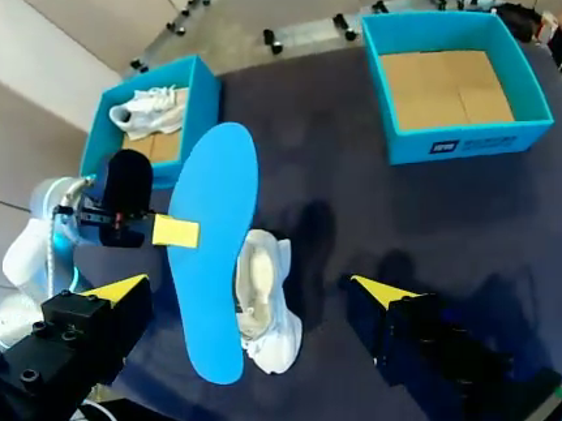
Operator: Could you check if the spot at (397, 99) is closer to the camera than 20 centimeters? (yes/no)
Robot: No.
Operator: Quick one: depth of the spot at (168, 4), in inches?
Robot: Its depth is about 70.4 inches.
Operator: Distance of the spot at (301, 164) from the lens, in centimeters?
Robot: 59.2 centimeters.
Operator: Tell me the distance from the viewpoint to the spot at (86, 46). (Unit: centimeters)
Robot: Looks like 147.8 centimeters.
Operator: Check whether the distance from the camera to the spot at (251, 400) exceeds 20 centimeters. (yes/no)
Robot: Yes.
